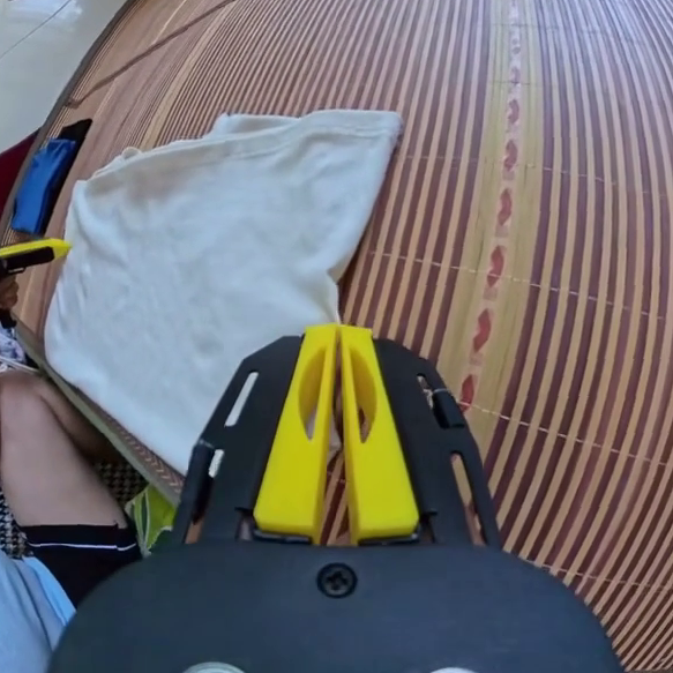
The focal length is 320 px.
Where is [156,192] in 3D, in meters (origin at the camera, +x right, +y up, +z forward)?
(-0.291, 0.231, 0.444)

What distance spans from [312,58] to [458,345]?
436mm

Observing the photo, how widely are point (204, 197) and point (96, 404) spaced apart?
0.448 metres

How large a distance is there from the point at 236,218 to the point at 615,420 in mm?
430

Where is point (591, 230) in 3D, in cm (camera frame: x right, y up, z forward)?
(20.6, 8.5, 20.5)

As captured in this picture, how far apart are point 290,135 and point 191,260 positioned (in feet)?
0.668

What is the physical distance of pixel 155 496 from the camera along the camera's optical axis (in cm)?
65.3

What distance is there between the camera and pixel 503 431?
0.225m

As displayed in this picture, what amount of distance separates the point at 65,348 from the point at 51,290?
21.2 cm

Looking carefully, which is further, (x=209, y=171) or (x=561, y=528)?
(x=209, y=171)

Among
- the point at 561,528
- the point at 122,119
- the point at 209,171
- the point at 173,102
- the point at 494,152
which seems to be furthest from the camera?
the point at 122,119

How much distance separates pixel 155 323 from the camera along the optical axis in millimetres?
431

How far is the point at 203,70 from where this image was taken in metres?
0.466

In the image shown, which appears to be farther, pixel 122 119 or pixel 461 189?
pixel 122 119

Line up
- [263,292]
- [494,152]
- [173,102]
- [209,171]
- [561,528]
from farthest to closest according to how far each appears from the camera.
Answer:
[173,102] > [209,171] > [263,292] > [494,152] > [561,528]

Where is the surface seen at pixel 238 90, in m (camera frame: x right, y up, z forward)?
(-0.157, 0.387, 0.411)

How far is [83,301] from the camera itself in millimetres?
537

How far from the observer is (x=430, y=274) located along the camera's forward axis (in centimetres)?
26.7

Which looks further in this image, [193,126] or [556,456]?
[193,126]

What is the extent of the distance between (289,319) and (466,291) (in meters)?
0.169

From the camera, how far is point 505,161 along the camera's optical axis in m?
0.242

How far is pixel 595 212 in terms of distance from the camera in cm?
20.4

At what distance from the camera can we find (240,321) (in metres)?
0.350
